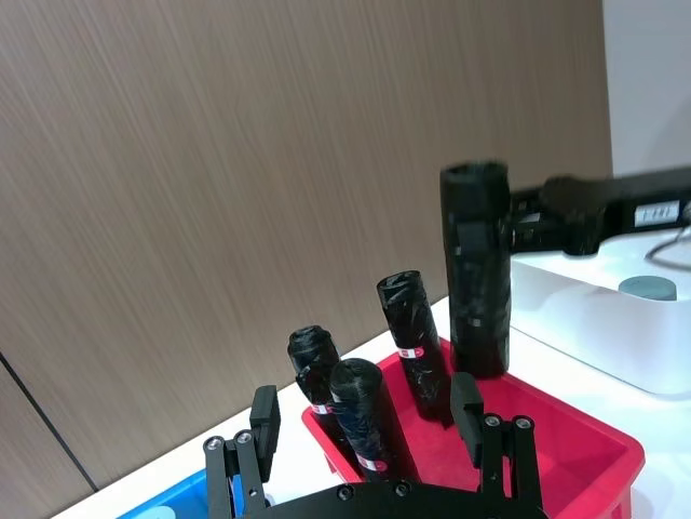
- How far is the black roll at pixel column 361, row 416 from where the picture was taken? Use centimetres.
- around 29.3 cm
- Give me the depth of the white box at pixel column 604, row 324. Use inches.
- around 16.4 in
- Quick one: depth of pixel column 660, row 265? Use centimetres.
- around 54.1 cm
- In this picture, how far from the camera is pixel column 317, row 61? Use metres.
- around 0.541 m
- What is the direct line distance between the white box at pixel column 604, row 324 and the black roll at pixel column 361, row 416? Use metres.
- around 0.275 m
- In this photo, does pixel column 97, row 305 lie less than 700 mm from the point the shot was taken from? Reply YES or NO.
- YES
